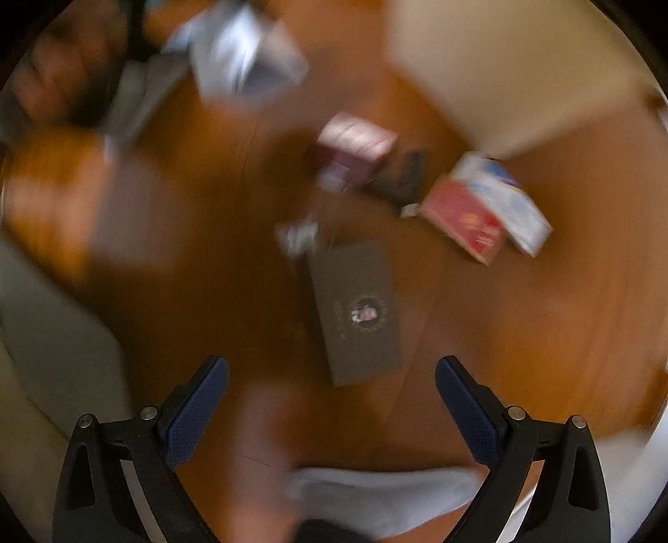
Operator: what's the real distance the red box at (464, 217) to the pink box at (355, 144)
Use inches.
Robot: ~5.3 in.
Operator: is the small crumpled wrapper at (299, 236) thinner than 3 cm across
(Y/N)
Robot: N.
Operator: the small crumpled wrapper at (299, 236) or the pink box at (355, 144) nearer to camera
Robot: The pink box.
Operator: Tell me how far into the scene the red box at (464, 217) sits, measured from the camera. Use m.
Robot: ~0.240 m.
